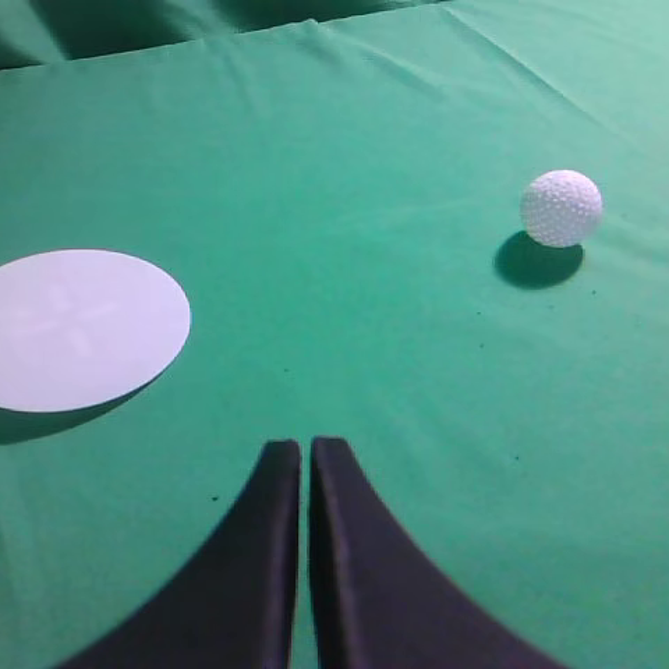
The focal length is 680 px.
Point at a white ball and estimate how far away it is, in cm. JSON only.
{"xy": [560, 202], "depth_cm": 34.2}
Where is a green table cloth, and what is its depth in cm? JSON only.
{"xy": [325, 177], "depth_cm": 44.7}
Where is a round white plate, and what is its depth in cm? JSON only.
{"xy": [62, 331], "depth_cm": 33.5}
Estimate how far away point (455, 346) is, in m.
0.319
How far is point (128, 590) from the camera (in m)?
0.240
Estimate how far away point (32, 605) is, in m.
0.238
